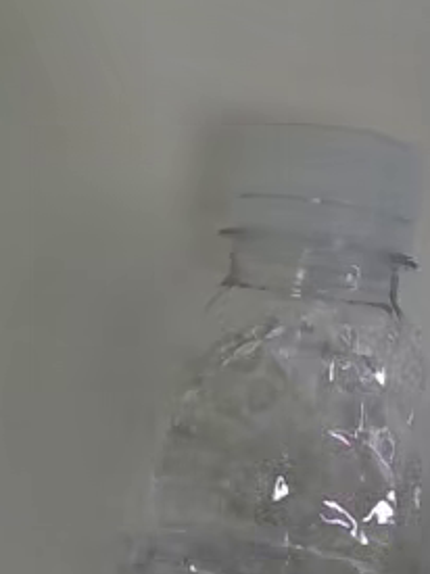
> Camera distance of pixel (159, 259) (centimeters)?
About 17.5 cm.
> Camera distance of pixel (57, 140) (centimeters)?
About 17.8 cm.
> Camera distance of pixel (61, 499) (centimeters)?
About 17.4 cm.
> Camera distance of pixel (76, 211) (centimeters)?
About 17.7 cm.
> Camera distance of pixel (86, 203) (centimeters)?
About 17.7 cm.
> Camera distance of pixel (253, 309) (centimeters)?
About 13.8 cm.
